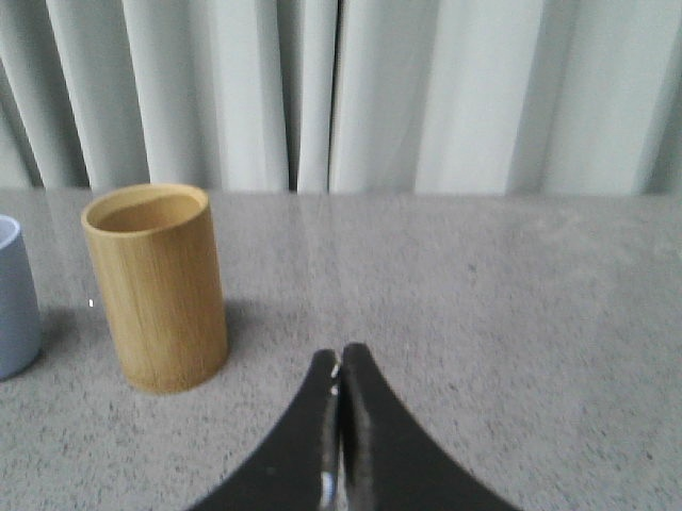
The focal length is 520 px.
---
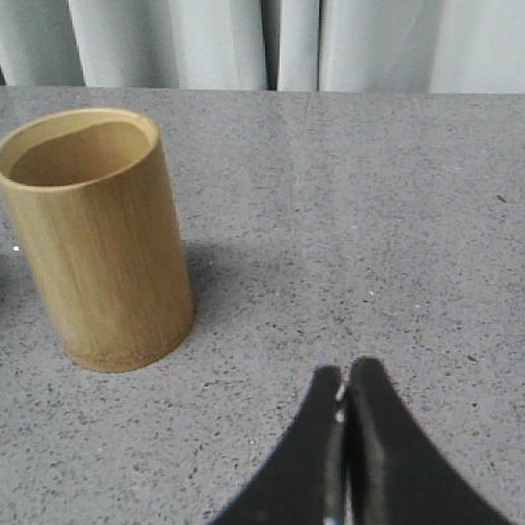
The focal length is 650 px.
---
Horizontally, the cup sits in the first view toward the left.
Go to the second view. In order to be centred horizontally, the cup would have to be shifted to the right.
